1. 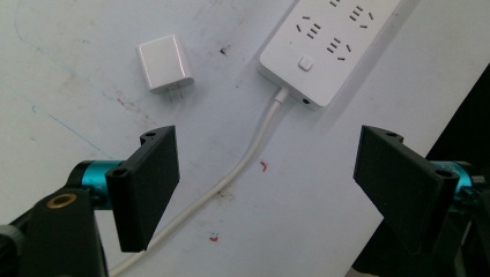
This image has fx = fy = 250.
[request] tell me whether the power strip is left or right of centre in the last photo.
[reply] right
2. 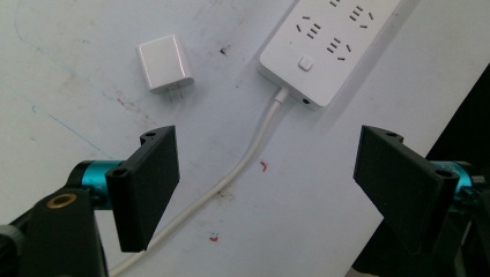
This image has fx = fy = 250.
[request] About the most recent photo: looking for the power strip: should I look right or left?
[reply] right
